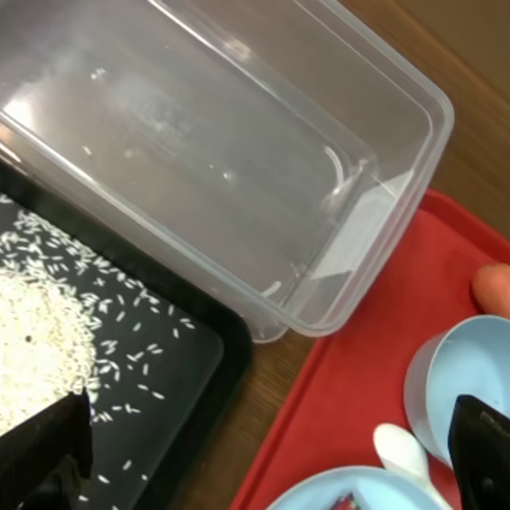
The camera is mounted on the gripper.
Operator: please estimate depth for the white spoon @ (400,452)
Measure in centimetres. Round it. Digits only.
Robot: 33
